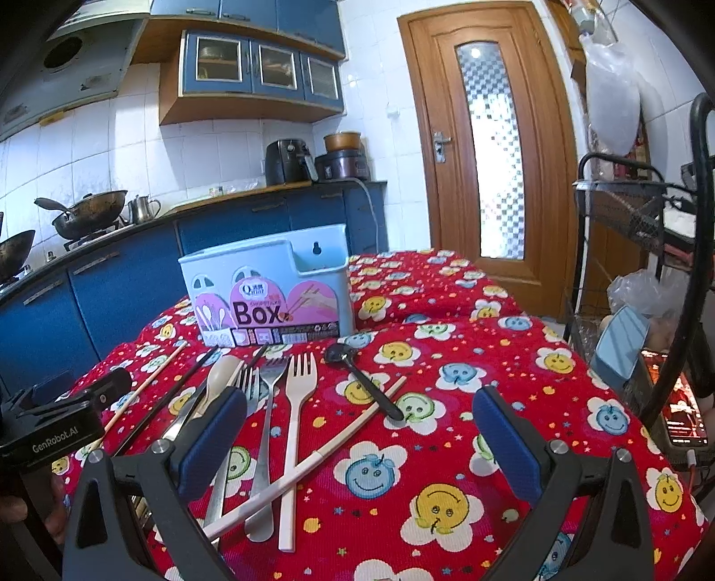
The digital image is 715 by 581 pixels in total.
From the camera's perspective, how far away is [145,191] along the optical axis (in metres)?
0.889

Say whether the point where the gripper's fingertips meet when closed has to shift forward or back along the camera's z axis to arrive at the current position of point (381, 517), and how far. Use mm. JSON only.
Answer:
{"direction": "back", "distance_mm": 28}

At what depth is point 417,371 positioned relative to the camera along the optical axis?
0.207 metres

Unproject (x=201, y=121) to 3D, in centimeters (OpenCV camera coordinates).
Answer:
(-82.6, -99.4, 100.8)

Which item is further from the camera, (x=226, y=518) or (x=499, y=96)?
(x=499, y=96)

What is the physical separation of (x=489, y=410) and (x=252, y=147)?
170.7cm

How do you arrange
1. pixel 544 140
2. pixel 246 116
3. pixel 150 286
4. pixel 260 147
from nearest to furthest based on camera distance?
pixel 150 286
pixel 544 140
pixel 246 116
pixel 260 147

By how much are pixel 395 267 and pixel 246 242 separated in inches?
10.43

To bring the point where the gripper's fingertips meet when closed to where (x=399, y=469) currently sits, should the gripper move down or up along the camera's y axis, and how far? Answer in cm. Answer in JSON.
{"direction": "down", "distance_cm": 4.8}

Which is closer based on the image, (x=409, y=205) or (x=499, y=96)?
(x=499, y=96)

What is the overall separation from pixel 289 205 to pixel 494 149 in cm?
108.0

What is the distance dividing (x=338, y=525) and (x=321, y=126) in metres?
2.065

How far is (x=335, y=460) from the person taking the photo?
0.139 m

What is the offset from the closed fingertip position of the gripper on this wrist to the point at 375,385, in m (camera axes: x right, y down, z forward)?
(0.011, 0.016, 0.056)

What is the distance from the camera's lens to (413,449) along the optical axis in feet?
0.451

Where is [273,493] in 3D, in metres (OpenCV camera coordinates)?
(-0.043, 0.093, 0.112)

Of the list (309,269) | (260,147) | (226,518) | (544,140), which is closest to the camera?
(226,518)

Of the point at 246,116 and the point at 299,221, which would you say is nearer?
the point at 299,221

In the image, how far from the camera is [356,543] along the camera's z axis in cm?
9.0

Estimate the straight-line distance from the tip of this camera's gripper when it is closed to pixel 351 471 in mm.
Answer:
51

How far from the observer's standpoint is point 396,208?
5.243 feet

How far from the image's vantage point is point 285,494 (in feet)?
0.377

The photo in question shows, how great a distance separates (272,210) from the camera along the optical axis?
0.970m

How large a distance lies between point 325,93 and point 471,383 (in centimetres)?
179.0

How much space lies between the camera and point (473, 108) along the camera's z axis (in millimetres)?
1075

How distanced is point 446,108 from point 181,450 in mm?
1673

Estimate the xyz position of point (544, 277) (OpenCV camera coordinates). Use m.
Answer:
(1.022, -0.183, 1.242)
